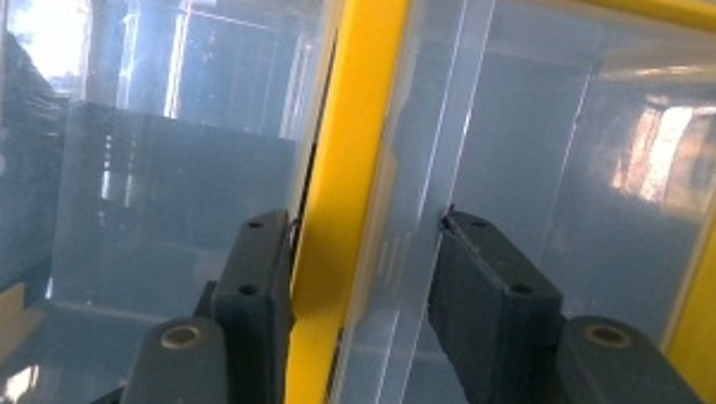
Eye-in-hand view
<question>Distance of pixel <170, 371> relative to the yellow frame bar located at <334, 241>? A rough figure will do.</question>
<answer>5 centimetres</answer>
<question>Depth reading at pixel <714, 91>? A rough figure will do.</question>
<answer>12 centimetres</answer>
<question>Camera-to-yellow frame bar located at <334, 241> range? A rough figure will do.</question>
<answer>11 centimetres</answer>
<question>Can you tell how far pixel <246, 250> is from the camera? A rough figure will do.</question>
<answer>8 centimetres</answer>
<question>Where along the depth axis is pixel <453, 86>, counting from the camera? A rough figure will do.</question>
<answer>10 centimetres</answer>
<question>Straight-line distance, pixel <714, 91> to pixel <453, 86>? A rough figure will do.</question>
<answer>6 centimetres</answer>
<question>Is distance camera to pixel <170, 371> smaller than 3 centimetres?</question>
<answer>no</answer>
